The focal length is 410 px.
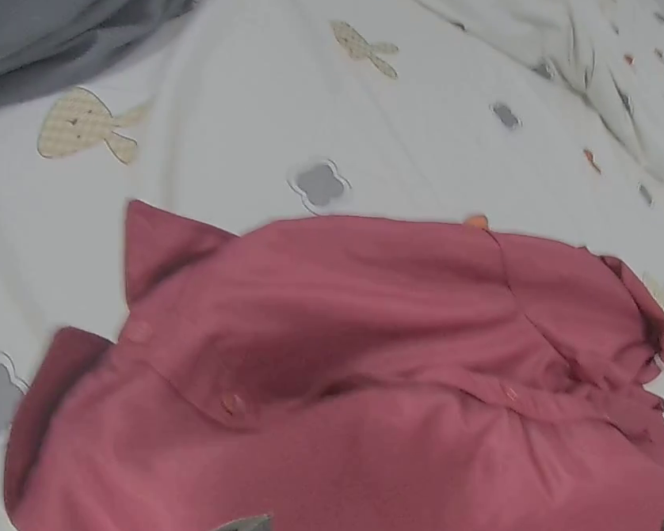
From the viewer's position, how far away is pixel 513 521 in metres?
0.214

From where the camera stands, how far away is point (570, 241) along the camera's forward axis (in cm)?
38.9

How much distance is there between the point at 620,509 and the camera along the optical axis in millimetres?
223

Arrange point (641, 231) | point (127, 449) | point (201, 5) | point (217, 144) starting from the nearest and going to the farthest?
point (127, 449) → point (217, 144) → point (201, 5) → point (641, 231)

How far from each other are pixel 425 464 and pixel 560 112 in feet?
1.631

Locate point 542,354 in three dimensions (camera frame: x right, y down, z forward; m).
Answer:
(0.159, 0.067, 0.281)

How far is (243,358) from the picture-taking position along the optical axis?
0.209 m

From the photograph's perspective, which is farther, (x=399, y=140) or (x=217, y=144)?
(x=399, y=140)

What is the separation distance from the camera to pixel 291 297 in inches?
9.01

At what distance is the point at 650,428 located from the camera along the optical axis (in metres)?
0.279

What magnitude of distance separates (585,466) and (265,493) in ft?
0.722

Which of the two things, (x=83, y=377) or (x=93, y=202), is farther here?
(x=93, y=202)

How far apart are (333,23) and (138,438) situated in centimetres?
39.4

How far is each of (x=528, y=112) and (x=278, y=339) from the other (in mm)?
422

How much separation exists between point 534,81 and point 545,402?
0.450 m

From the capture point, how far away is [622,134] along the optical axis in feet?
1.693

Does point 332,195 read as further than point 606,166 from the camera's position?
No

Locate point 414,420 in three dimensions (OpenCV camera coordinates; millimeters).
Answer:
(42, 84, 210)

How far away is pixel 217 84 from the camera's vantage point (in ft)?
1.037

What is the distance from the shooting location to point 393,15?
0.442 meters

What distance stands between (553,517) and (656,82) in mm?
806

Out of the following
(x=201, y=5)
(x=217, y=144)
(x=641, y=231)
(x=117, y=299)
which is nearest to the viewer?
(x=117, y=299)

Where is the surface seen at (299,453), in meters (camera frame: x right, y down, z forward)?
(-0.018, 0.084, 0.178)
